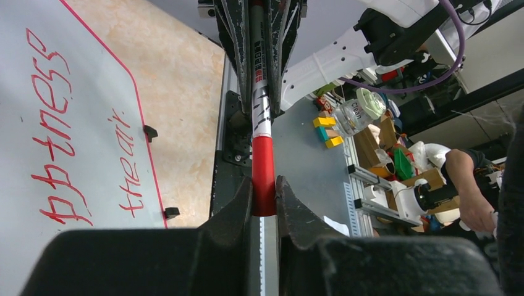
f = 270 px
Input: What depth would a depth sensor at the camera report for the board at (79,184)?
[A] 0.242 m [B] 0.118 m
Output: [A]
Input: In the left-right direction, how far is the board from the fingers?
[A] 0.171 m left [B] 0.171 m right
Output: [A]
